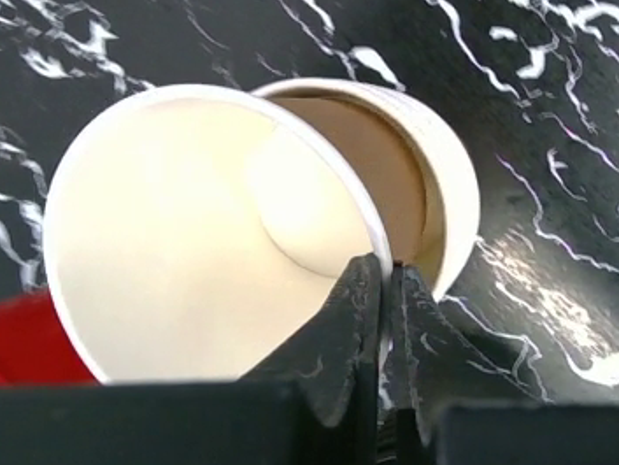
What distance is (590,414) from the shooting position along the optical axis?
32 mm

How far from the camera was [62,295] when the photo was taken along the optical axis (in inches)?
6.92

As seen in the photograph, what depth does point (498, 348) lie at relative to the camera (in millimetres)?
337

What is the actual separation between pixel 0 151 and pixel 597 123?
0.338 meters

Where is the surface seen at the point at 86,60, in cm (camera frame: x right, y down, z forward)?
(-12.3, -9.7, 39.4)

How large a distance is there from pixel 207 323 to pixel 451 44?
193 mm

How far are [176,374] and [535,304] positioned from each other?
203 mm

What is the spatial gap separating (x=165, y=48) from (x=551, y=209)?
220 mm

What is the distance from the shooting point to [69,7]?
39.3 cm

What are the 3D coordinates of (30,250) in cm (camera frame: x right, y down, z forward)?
(-16.4, 0.9, 43.1)

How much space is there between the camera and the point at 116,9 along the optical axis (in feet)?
1.252

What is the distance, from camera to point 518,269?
1.071ft

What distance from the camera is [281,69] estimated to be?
35.3cm

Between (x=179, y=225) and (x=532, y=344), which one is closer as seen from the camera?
(x=179, y=225)

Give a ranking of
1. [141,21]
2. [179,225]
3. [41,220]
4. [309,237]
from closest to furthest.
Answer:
[179,225] < [309,237] < [141,21] < [41,220]

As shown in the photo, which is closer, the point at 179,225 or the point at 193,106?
the point at 193,106

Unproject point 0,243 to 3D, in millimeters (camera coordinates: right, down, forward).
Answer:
(-184, 5, 439)

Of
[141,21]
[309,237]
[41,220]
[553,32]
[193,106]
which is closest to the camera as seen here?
[193,106]

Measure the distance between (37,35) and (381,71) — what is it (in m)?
0.204

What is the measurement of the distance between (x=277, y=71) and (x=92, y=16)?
0.115 meters

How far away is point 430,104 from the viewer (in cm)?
32.9

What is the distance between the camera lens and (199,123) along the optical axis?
190mm

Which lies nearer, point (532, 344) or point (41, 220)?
point (532, 344)
